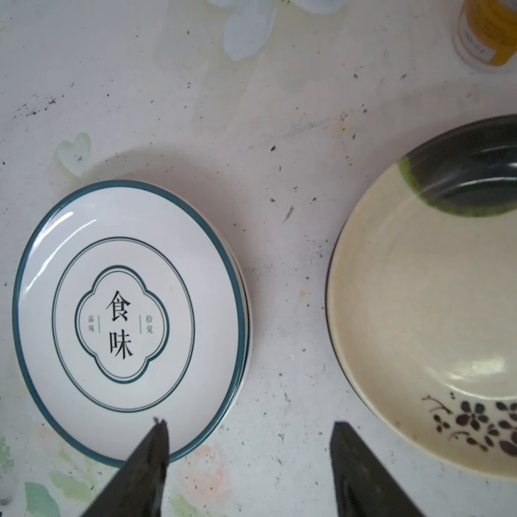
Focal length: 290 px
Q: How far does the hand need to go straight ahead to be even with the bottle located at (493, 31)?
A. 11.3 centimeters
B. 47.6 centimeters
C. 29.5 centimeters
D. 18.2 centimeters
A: A
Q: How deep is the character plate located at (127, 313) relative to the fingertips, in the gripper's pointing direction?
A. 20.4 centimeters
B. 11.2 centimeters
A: B
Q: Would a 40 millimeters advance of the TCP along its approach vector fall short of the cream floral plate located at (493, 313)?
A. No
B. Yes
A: B
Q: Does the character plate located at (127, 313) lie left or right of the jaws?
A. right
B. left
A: B
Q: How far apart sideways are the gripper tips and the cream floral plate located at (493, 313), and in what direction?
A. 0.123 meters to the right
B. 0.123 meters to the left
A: A
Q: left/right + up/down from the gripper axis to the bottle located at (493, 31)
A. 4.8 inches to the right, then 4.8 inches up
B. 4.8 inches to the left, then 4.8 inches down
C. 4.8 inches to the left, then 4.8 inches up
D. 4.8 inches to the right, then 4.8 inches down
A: A
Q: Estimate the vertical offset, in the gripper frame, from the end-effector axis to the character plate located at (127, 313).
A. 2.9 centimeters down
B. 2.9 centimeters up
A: A
